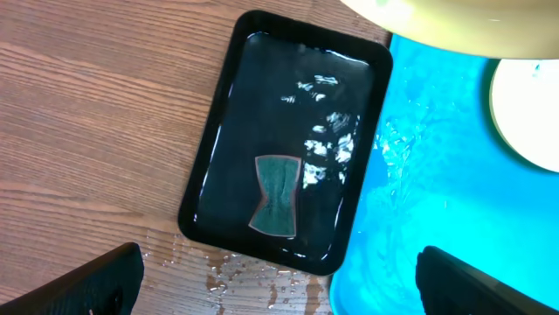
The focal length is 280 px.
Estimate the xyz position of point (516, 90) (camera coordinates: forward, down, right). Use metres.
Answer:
(0.346, -0.083, 0.291)

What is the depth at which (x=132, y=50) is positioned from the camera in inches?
14.05

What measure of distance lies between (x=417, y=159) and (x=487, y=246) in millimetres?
135

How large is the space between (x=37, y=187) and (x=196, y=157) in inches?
8.19

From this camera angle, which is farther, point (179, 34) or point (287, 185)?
point (179, 34)

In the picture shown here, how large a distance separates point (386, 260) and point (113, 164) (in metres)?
0.352

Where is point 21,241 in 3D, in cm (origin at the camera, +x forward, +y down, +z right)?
(33.7, 9.9, -31.1)

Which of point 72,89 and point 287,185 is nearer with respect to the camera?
point 287,185

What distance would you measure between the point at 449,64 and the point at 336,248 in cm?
27.5

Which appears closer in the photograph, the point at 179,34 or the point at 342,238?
the point at 342,238

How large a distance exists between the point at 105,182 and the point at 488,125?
1.588 feet

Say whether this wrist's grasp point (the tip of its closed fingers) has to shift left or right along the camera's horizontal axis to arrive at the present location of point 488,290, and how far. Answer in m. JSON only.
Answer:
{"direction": "right", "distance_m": 0.049}

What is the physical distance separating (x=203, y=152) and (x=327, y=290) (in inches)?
8.68

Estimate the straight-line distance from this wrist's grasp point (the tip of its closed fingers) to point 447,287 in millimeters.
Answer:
51

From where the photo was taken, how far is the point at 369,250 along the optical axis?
1.125 feet

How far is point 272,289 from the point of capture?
0.338m

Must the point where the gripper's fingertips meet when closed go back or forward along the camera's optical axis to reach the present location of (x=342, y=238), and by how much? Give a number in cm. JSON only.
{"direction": "forward", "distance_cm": 23.2}

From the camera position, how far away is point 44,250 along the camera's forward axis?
336 millimetres

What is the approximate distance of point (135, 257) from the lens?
9.1 cm

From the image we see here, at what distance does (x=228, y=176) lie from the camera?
0.345 meters

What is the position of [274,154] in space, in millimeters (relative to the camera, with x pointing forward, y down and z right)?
(348, -5, -8)

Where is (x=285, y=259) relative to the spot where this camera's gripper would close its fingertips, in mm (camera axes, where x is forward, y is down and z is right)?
(240, 86, 6)

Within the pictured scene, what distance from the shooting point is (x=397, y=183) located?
350mm

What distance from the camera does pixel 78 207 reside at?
1.119 ft

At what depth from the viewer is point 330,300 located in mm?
331
